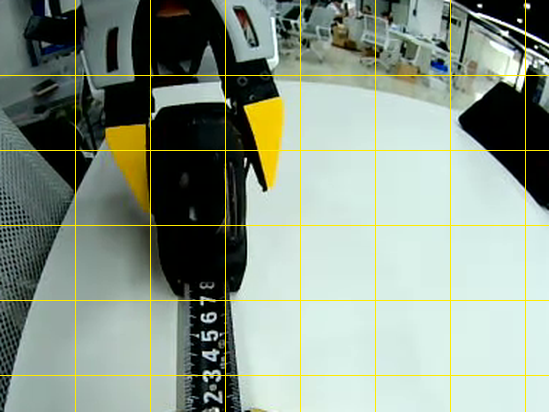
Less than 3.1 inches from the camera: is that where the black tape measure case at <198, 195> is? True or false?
False
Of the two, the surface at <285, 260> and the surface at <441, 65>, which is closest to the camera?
The surface at <285, 260>
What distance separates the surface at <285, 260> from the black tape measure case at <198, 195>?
3.0 inches
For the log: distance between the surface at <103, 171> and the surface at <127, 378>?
7.5 inches
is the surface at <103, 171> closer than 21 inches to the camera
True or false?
True
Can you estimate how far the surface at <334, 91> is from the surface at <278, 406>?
17.7 inches
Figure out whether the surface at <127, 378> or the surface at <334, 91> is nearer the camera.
The surface at <127, 378>
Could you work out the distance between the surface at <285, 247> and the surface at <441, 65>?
197.8 inches
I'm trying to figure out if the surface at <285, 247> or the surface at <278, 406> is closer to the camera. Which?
The surface at <278, 406>
